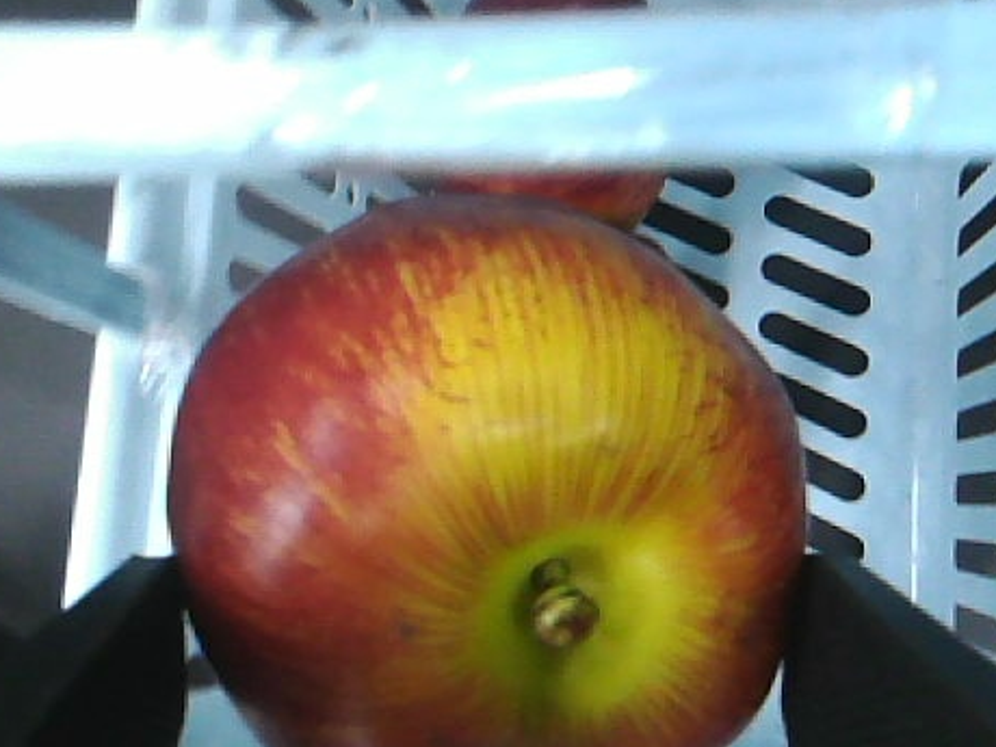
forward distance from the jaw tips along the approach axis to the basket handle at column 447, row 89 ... 0.9cm
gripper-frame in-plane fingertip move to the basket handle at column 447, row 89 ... 0.4cm left / 5.9cm up
